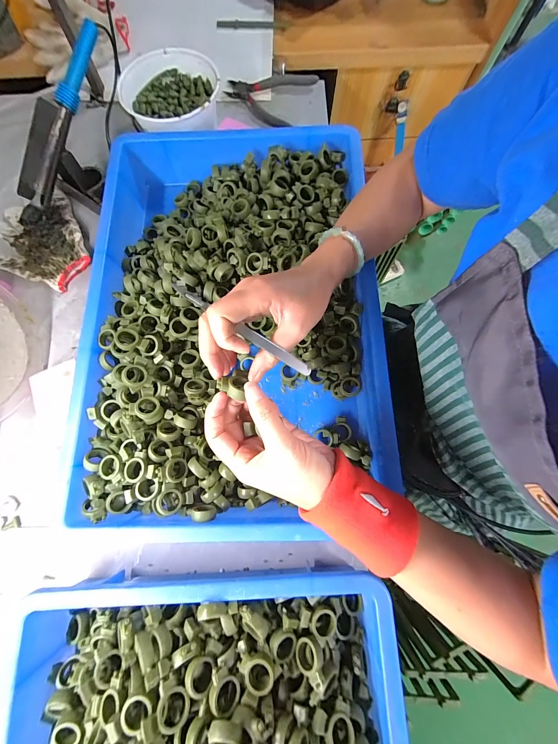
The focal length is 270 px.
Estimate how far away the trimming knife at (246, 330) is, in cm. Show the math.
Edges: (174, 288), (310, 373)
Physical size parallel to the image plane ≈ 13.9 cm
Apparent size = √((310 - 174)² + (373 - 288)²) = 160 px
Depth = focal length × physical size / apparent size = 270 × 13.9 / 160 = 23.5 cm
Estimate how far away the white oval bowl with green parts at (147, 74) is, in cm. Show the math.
Edges: (117, 88), (220, 88)
Physical size parallel to the image plane ≈ 18.3 cm
Apparent size = 220 - 117 = 103 px
Depth = focal length × physical size / apparent size = 270 × 18.3 / 103 = 48.0 cm
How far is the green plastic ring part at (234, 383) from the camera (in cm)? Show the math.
Edges: (238, 368), (238, 402)
Physical size parallel to the image plane ≈ 3.1 cm
Apparent size = 402 - 368 = 34 px
Depth = focal length × physical size / apparent size = 270 × 3.1 / 34 = 24.6 cm
